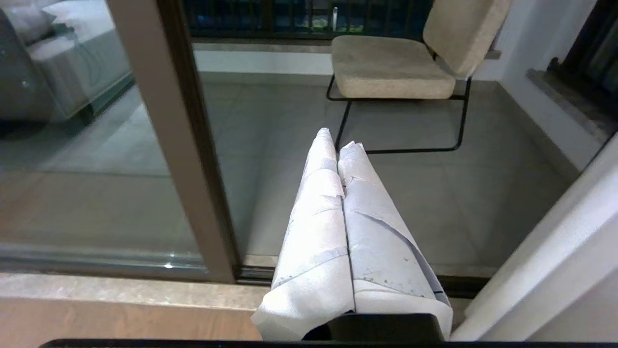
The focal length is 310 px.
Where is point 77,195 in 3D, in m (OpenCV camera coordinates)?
(-1.014, 0.055, 1.346)

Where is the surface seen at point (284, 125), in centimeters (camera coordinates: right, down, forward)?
(-15.1, -32.5, 177.9)

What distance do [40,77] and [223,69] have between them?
1.06m

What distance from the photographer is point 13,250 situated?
1.08m

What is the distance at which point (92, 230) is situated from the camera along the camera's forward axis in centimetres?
121.8

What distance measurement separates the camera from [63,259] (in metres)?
1.06

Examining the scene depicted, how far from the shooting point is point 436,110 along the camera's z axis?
1887mm

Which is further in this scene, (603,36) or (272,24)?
(272,24)

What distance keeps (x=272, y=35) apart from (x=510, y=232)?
5.936 feet

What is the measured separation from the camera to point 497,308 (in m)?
0.71

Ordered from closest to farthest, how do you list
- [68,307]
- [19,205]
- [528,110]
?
1. [68,307]
2. [19,205]
3. [528,110]

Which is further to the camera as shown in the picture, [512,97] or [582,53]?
[512,97]

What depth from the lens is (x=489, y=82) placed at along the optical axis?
207.2 centimetres

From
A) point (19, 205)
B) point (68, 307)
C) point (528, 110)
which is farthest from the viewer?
point (528, 110)

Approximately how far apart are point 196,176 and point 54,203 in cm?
100.2

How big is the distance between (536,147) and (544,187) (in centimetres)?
31.5

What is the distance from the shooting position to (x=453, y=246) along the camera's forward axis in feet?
4.01

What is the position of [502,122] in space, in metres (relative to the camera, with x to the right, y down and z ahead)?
(1.100, -0.348, 1.790)

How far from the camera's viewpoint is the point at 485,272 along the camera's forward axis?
3.720 ft

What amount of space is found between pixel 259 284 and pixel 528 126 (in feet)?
5.53

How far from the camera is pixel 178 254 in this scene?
1115 mm

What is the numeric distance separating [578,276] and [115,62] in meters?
2.16

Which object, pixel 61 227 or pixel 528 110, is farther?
pixel 528 110
